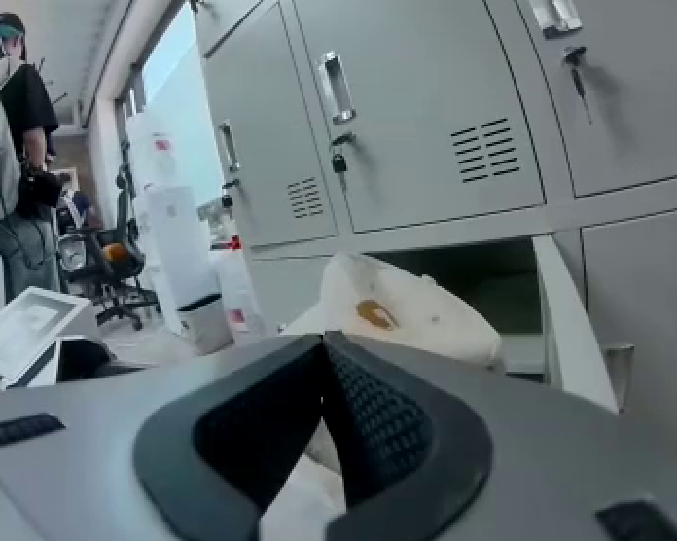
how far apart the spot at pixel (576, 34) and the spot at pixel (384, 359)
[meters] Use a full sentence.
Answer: The actual distance between the spot at pixel (576, 34) and the spot at pixel (384, 359) is close to 0.334 m.
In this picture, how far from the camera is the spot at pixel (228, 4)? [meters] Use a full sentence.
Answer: Relative to the camera, the spot at pixel (228, 4) sits at a depth of 0.399 m.
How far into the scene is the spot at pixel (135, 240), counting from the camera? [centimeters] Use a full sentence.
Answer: From the viewpoint of this photo, the spot at pixel (135, 240) is 186.7 cm away.
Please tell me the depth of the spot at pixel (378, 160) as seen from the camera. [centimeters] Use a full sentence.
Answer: The distance from the camera to the spot at pixel (378, 160) is 36.3 cm.
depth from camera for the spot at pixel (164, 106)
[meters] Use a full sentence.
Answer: The spot at pixel (164, 106) has a depth from the camera of 2.036 m.
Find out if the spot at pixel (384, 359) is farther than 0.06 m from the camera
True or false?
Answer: true
